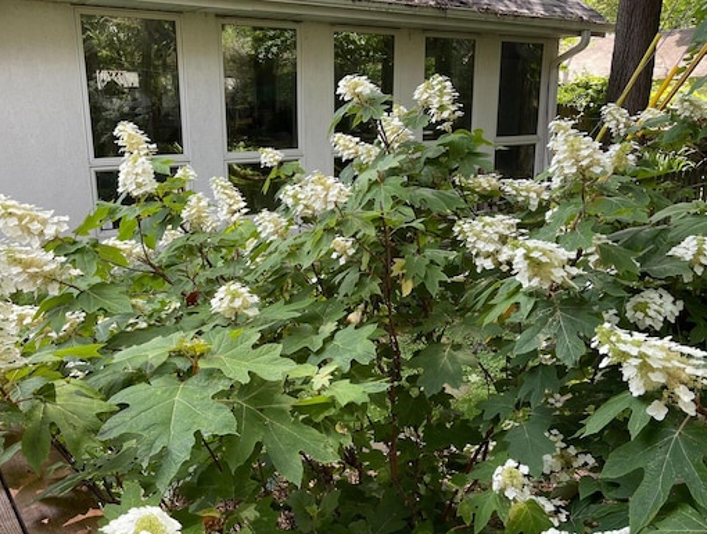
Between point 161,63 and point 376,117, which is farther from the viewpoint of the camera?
point 161,63

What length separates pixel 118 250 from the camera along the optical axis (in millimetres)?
1881

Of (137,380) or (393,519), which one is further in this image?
(393,519)

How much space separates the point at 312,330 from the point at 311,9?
5804mm

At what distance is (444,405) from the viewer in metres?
2.20

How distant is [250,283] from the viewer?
205 cm

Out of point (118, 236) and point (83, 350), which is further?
point (118, 236)

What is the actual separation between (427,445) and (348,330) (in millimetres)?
791

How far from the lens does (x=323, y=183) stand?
6.31 ft

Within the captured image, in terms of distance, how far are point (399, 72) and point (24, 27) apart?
4.51 metres

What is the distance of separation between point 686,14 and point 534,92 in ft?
26.3

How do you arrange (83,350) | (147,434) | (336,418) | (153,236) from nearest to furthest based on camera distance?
(147,434)
(83,350)
(336,418)
(153,236)

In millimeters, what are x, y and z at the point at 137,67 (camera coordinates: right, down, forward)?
(-2250, -2081, 6399)

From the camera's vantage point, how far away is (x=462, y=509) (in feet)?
5.61

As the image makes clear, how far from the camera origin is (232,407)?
1.28m

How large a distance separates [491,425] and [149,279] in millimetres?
1235

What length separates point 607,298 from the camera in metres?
1.60

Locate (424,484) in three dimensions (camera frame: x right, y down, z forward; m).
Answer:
(0.26, 0.81, 2.31)

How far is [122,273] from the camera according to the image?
6.89 ft

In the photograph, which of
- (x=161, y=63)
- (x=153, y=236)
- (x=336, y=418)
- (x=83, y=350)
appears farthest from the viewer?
(x=161, y=63)

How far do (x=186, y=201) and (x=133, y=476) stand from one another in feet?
3.22

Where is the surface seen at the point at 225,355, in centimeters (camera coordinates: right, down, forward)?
(-27, 19, 128)

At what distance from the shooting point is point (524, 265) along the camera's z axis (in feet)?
4.68
